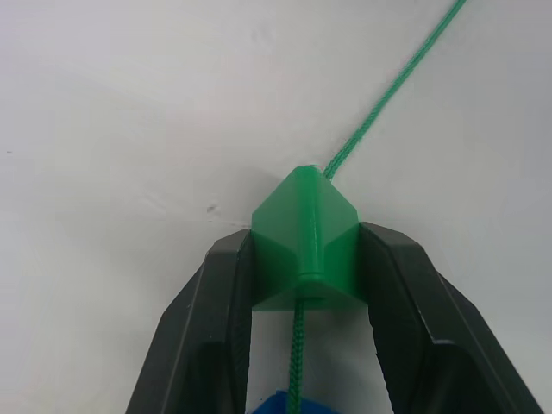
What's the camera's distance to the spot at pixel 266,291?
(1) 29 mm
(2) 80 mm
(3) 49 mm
2
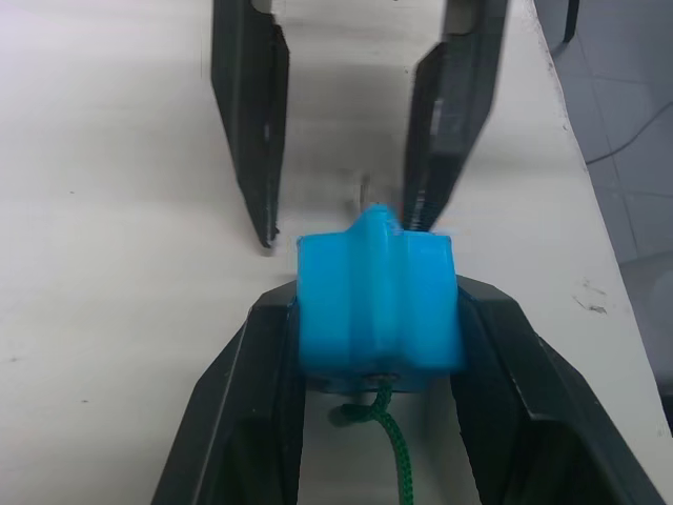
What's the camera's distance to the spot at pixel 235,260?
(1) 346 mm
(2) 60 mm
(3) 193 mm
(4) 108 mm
4
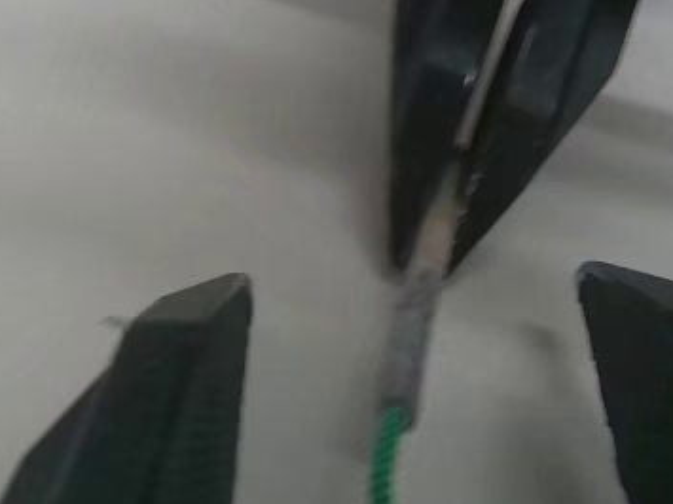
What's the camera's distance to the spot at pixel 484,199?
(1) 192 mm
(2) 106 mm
2
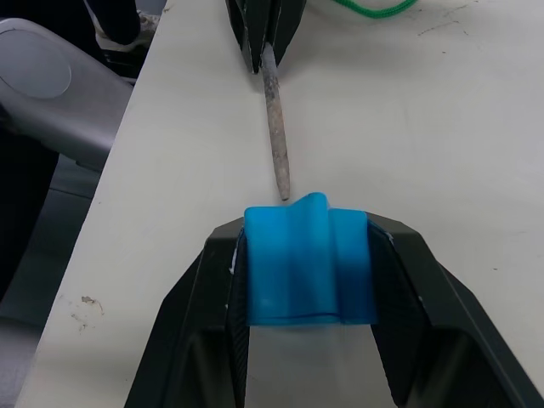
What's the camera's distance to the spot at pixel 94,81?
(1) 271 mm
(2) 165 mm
1
